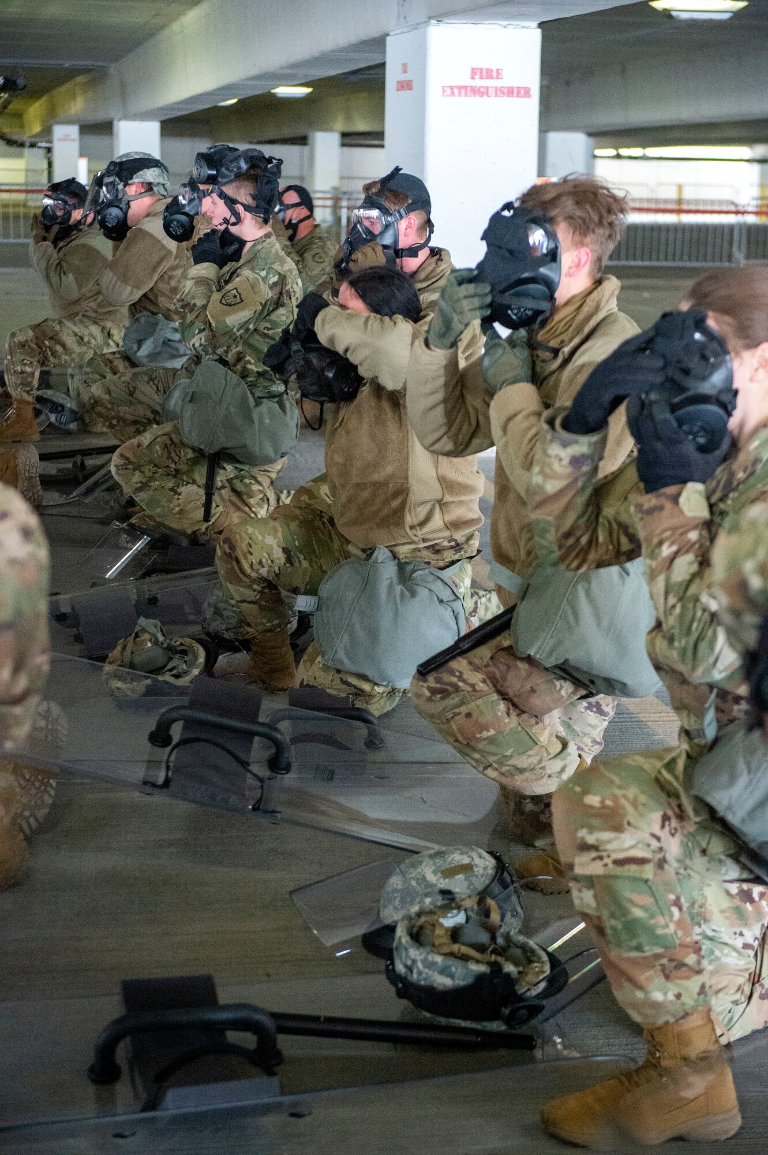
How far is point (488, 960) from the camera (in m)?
2.39
